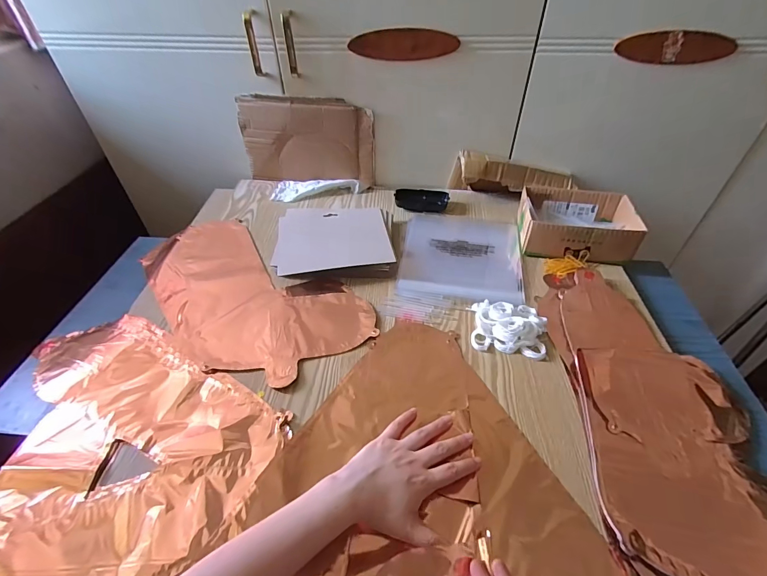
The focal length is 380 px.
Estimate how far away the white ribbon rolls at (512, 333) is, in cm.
53.6
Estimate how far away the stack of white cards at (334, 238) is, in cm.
65.5
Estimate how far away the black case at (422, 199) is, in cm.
77.5
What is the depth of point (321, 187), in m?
0.80
